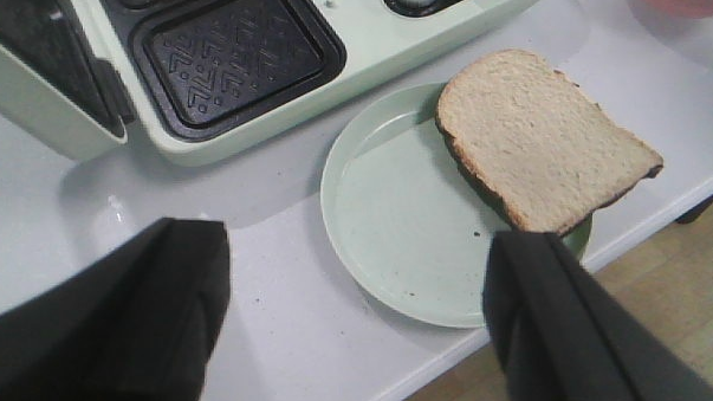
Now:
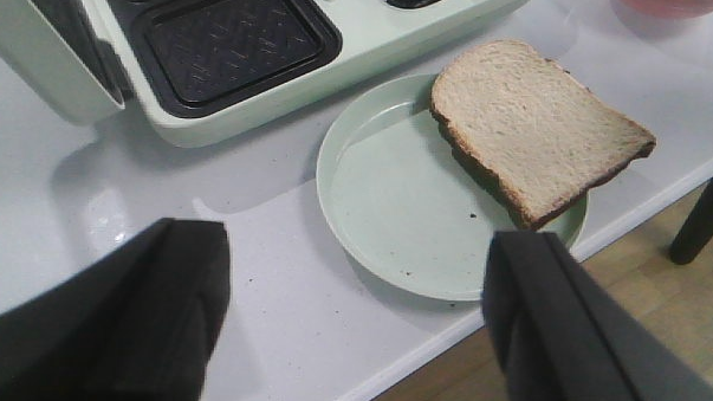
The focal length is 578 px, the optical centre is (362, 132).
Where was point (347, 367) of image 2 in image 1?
[351, 390]
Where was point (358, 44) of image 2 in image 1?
[363, 57]
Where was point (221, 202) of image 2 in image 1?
[227, 218]
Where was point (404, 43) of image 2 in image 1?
[410, 53]
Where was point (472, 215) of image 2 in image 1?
[476, 234]
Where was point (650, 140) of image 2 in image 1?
[658, 163]
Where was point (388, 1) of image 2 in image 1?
[393, 8]
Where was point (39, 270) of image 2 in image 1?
hidden
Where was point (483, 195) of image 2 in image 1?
[487, 212]
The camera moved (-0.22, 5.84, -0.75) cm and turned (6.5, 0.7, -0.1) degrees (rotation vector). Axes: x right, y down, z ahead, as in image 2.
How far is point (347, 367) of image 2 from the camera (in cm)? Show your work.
In image 1: (351, 390)
Lens distortion: small
Corrected for the turn = (351, 390) rotated by (-6.5, -0.7, 0.1) degrees = (343, 473)
Disparity in y = 473 − 367 = 106 px
Pixels from centre = 473 − 132 = 341 px
Depth = (focal length × move down − pixels from centre × move ahead) ÷ disparity = (578 × 5.84 − 341 × (-0.75)) ÷ 106 = (3375.52 − (-255.75)) ÷ 106 = 3631.27 ÷ 106 = 34.3 cm
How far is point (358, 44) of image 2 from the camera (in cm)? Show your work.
In image 1: (363, 57)
Lens distortion: small
Corrected for the turn = (363, 57) rotated by (-6.5, -0.7, 0.1) degrees = (356, 123)
Disparity in y = 123 − 44 = 79 px
Pixels from centre = 123 − 132 = -9 px
Depth = (focal length × move down − pixels from centre × move ahead) ÷ disparity = (578 × 5.84 − (-9) × (-0.75)) ÷ 79 = (3375.52 − 6.75) ÷ 79 = 3368.77 ÷ 79 = 42.6 cm
